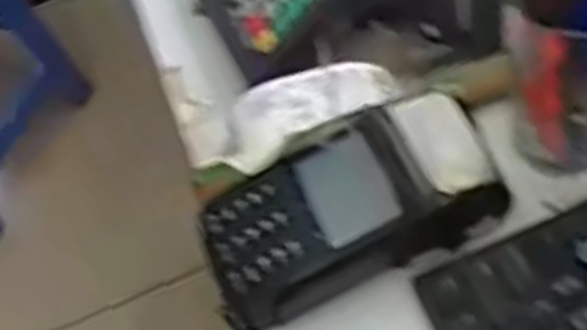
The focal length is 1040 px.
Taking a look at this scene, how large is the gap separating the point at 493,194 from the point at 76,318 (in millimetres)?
1121

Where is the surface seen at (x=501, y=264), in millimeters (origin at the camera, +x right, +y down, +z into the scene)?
(110, 53, 546)

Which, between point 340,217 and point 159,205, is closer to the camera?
point 340,217

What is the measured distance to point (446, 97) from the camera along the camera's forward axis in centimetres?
58.2

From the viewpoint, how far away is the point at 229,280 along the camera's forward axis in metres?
0.554

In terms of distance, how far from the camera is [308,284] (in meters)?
0.543

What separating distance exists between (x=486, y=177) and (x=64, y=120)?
49.63 inches

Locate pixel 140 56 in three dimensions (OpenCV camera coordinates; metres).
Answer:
(-0.250, -0.179, 1.743)

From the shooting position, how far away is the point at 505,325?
527 mm

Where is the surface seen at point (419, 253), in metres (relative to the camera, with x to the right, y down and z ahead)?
(0.068, 0.047, 0.555)

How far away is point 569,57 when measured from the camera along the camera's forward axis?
1.663 feet

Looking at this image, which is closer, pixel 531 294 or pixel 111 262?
pixel 531 294

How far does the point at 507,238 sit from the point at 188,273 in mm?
1056

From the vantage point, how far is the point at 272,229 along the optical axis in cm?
55.6

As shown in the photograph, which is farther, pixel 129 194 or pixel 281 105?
pixel 129 194

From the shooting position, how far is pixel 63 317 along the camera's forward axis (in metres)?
1.579

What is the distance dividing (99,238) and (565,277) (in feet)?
3.935

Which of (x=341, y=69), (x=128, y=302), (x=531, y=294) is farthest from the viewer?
(x=128, y=302)

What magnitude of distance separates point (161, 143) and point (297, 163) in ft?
3.790

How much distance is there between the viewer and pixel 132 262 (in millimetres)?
1600

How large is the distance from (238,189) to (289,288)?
0.223 ft

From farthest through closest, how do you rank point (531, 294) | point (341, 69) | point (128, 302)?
point (128, 302)
point (341, 69)
point (531, 294)

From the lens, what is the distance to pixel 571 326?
1.698 ft
